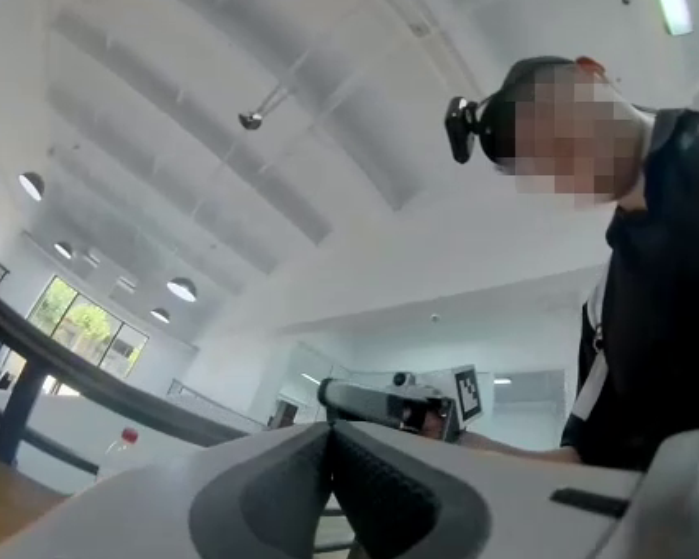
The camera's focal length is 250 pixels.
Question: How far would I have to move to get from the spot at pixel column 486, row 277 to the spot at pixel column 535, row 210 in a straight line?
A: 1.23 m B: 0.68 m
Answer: B

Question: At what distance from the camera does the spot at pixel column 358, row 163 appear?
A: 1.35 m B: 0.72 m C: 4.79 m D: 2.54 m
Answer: D

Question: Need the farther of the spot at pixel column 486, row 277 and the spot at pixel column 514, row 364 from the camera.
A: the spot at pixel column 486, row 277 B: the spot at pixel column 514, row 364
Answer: B

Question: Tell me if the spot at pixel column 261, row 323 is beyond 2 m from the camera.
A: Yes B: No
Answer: A

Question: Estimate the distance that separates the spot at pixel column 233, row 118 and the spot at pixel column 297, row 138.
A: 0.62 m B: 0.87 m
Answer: B

